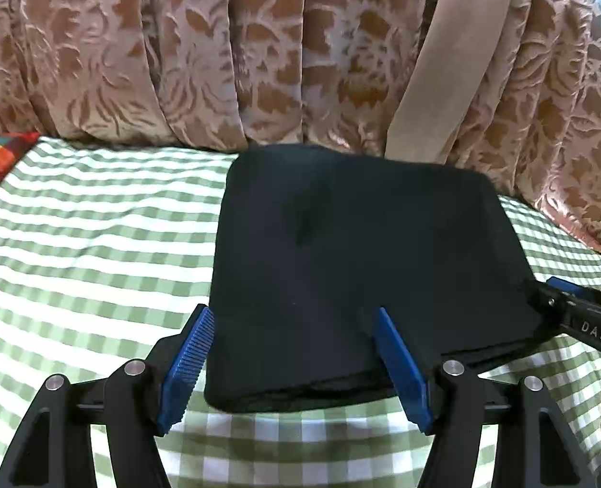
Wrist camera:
What's the as-the-crow-flies distance from the spot at pixel [178, 310] to the spot at pixel [335, 196]? Give it in cm.
Answer:
14.7
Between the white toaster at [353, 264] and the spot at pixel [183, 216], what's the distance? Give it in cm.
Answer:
No white toaster in view.
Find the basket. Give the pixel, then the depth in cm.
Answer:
Not in the image.
Can you see the brown flowered curtain? (Y/N)
Answer:
Y.
